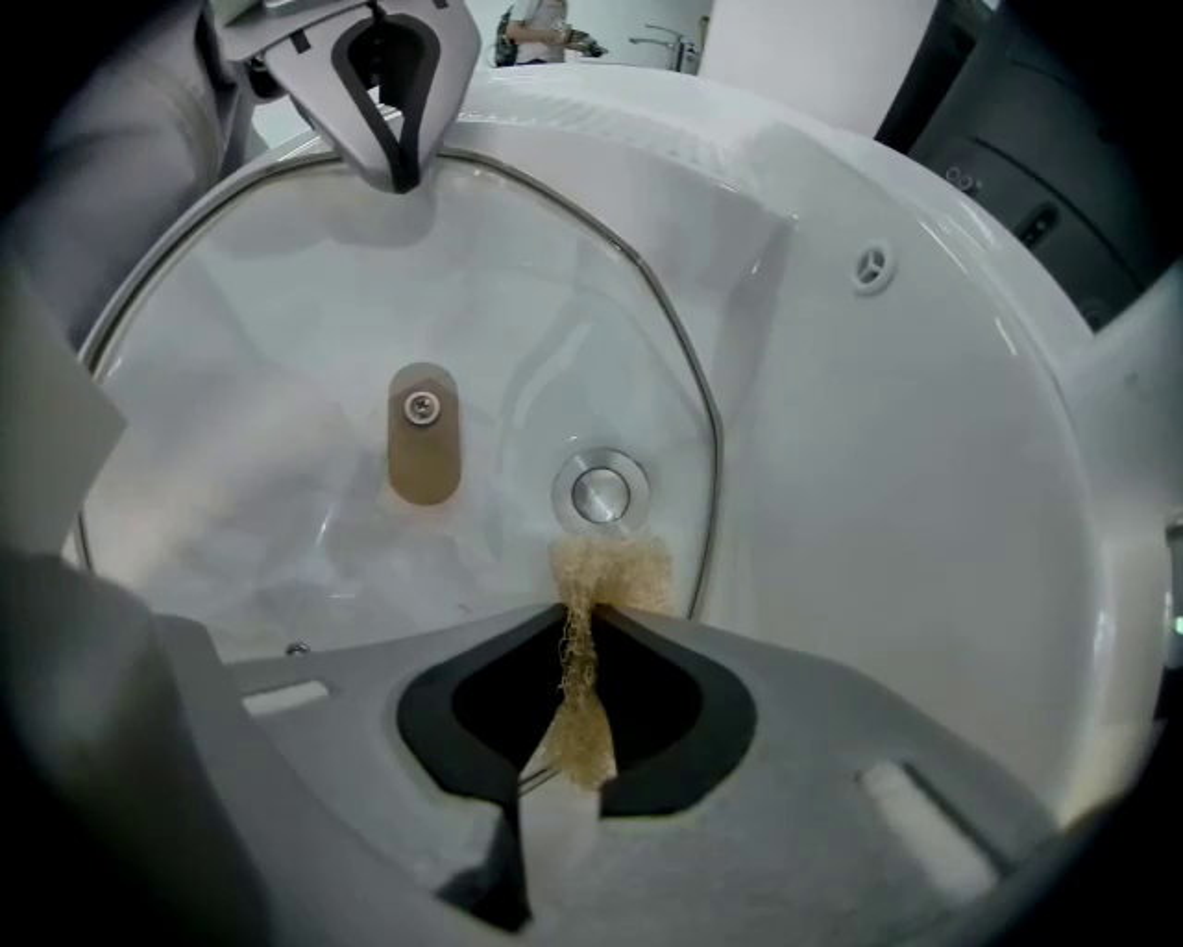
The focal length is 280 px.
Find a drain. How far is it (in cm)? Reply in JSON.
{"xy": [597, 491], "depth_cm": 16.8}
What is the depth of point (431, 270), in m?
0.182
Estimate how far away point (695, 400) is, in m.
0.179
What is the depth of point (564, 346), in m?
0.186
